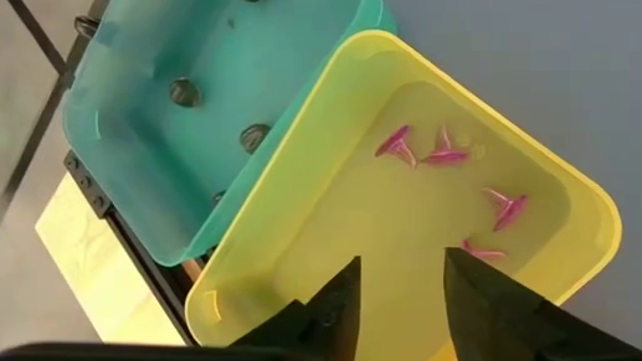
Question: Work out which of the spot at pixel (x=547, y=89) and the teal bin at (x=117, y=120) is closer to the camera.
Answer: the spot at pixel (x=547, y=89)

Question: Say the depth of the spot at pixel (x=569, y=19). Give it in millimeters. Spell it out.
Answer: one hundred seventy-six millimetres

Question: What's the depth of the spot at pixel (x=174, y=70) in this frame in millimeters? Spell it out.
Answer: two hundred eighty-one millimetres

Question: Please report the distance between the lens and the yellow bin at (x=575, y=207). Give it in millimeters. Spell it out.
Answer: one hundred seventy-seven millimetres

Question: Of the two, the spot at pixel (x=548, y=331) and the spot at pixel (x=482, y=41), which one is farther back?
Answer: the spot at pixel (x=482, y=41)

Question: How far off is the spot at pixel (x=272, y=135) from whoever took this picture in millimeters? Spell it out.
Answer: one hundred ninety-three millimetres

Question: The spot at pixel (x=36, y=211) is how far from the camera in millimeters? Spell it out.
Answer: four hundred thirty-five millimetres

